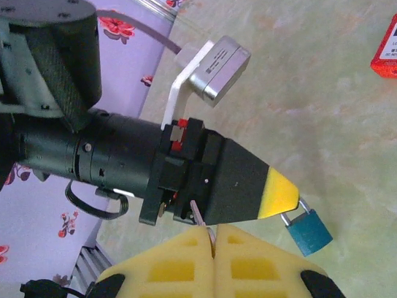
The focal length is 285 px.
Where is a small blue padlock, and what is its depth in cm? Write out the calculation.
Pixel: (309, 230)
Opposite edges: (291, 235), (318, 218)
Size in the image = √((318 - 291)² + (235 - 218)²) = 32 px
Physical size ≈ 2.3 cm
Distance from the camera = focal length × physical size / size in the image = 285 × 2.3 / 32 = 20.5 cm
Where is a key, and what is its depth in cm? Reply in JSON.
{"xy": [198, 214], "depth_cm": 18.0}
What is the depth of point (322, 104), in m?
0.267
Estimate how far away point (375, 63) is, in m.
0.213
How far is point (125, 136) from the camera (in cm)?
18.9
